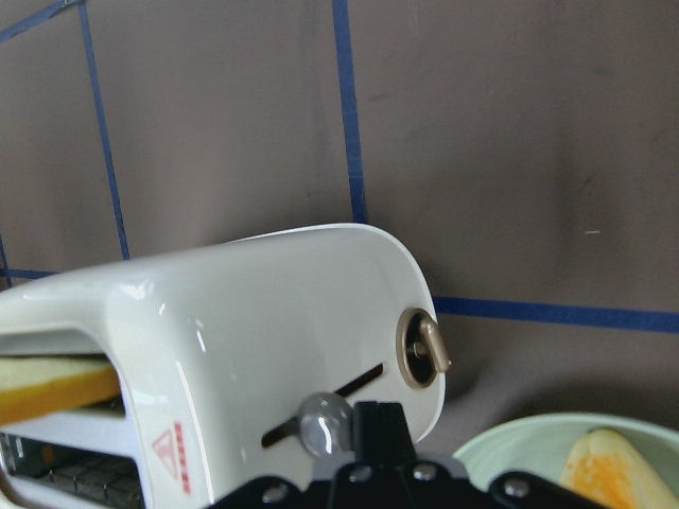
Find the distance between the spot at (244, 16) and the camera.
That's 31.3 centimetres.
distance camera the spot at (549, 162)
Depth: 23.6 centimetres.
Report the depth value at the spot at (245, 164).
Around 34.0 centimetres.
Q: distance between the spot at (570, 373) and the spot at (395, 126)?
That's roughly 16.0 centimetres.
camera to the spot at (254, 401) distance pls
Somewhere near 16.0 centimetres.
Camera-to-spot at (19, 173) range?
The spot at (19, 173) sits about 51.1 centimetres away.
how far away is the spot at (395, 126) from the camera in this shot
Somewhere near 27.5 centimetres.
